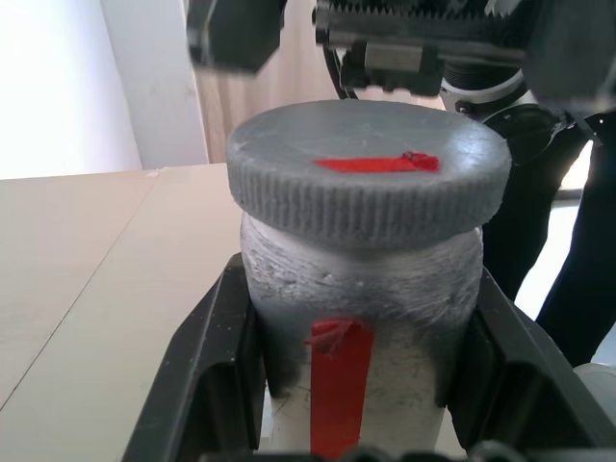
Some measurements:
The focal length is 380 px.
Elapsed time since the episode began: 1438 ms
Pick the nearer of the point at column 456, row 96 and the point at column 234, row 22. It's the point at column 234, row 22.
I'd like to know the distance between the jar seen at column 361, row 326 and the point at column 456, row 96. Answer in cm. ~23.7cm
Check whether the distance from the camera to the jar seen at column 361, row 326 exceeds 9cm. True or false? false
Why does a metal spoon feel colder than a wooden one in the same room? Metal conducts heat away from your hand faster than wood does.
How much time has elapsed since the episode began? 1438 ms
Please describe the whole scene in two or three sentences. A grey cylinder with a ridged round cap stands between black gripper fingers, with red marks on its top and side. Dark mechanical parts, which look like another gripper, hang above it. Behind are a pale tabletop, a white wall and some black robot-like equipment on the right.
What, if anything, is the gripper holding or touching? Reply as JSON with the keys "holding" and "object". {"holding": true, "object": "grey cylindrical container with a ridged cap and red marks"}
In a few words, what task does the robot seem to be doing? Handling a capped container, perhaps opening or closing it
